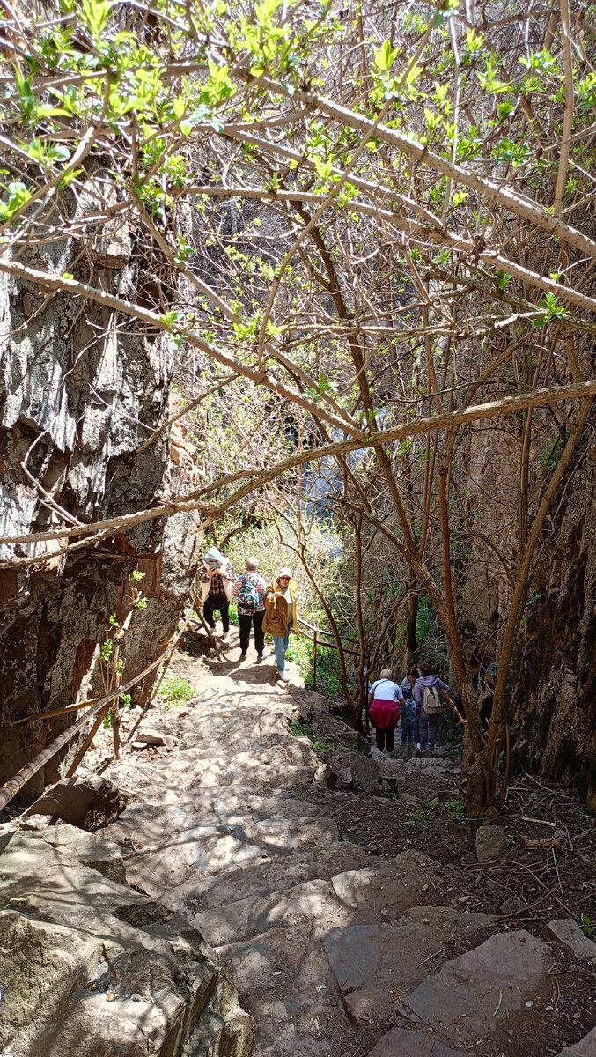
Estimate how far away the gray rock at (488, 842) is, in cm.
449.2
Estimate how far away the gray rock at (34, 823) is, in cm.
448.4
